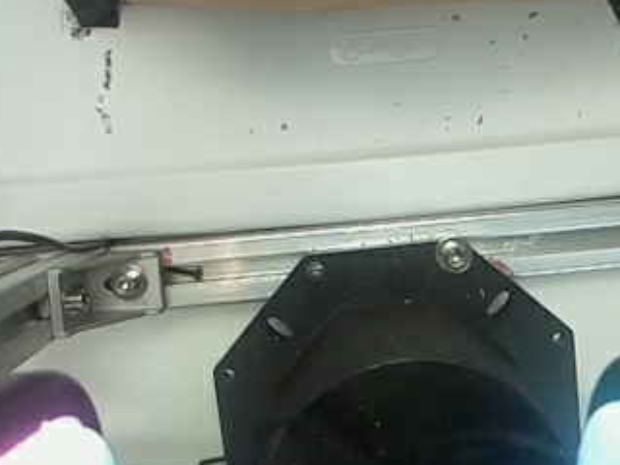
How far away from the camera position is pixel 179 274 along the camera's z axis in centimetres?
28.2

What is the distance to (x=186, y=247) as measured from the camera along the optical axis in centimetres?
28.0

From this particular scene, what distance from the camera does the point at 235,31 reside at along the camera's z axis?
272 millimetres

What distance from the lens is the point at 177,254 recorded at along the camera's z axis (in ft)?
0.92

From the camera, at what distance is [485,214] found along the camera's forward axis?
0.27m

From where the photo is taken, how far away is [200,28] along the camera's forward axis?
0.27 m

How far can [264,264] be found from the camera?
0.915 feet

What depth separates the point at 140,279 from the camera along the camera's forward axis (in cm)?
27.8

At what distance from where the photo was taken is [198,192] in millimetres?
278
